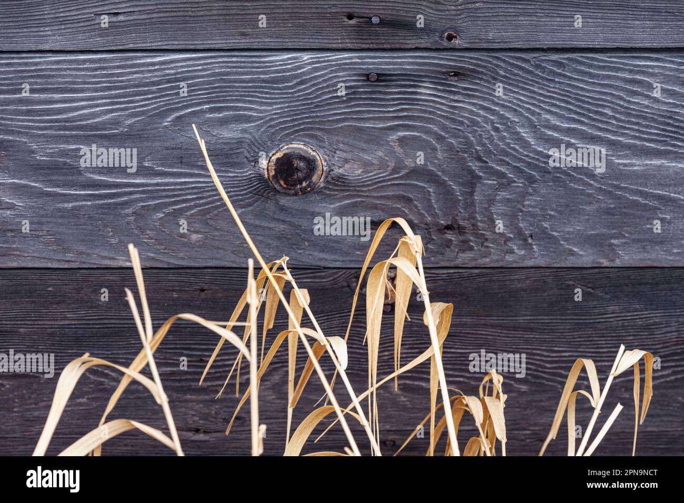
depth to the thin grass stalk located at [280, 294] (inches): 20
